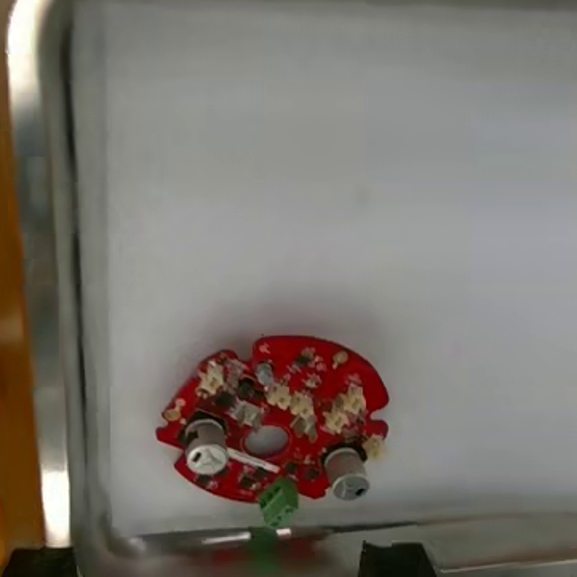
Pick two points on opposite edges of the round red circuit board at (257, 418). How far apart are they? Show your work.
Real size ≈ 8.6 cm
Endpoints: (164, 423), (375, 413)
Apparent size = √((375 − 164)² + (423 − 413)²) = 211 px
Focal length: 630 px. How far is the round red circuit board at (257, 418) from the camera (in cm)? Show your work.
Depth = focal length × real size / apparent size = 630 × 8.6 / 211 = 25.7 cm
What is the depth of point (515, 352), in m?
0.273
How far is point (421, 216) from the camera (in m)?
0.245
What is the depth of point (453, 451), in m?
0.285
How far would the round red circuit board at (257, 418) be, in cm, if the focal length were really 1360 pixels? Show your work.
Depth = focal length × real size / apparent size = 1360 × 8.6 / 211 = 55.4 cm
